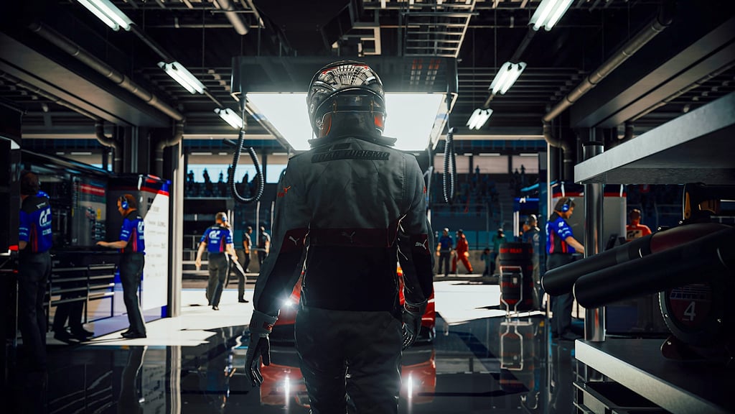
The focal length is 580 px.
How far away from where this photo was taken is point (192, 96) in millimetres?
9898

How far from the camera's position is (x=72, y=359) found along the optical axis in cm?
588

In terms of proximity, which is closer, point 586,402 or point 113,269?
point 586,402

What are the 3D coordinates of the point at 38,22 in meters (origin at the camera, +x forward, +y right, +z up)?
(5.38, -3.06, 1.71)

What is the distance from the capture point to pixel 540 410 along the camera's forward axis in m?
3.99

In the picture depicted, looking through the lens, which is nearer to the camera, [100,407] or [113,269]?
[100,407]

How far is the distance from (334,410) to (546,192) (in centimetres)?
927

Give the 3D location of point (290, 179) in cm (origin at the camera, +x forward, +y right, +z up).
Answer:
(224, -30, 11)

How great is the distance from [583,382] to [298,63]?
4.37 metres

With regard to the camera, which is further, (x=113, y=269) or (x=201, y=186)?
(x=201, y=186)

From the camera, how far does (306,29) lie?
15.9ft

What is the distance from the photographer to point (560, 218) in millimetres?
7219

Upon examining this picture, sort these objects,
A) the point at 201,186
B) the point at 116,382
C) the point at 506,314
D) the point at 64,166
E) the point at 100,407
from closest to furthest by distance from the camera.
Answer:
1. the point at 100,407
2. the point at 116,382
3. the point at 64,166
4. the point at 506,314
5. the point at 201,186

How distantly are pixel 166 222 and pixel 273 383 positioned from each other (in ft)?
19.6

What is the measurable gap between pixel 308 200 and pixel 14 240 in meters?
4.45

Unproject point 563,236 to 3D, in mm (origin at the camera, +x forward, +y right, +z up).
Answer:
(7070, 2387, -355)

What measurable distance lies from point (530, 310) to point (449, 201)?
578cm

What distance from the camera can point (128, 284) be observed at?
7.14 meters

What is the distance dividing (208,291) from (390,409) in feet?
30.4

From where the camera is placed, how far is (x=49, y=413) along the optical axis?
388cm

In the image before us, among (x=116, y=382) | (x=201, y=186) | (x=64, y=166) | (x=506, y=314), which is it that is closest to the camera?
(x=116, y=382)

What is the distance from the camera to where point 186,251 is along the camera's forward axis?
2361 cm

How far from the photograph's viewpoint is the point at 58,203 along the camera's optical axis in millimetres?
8758
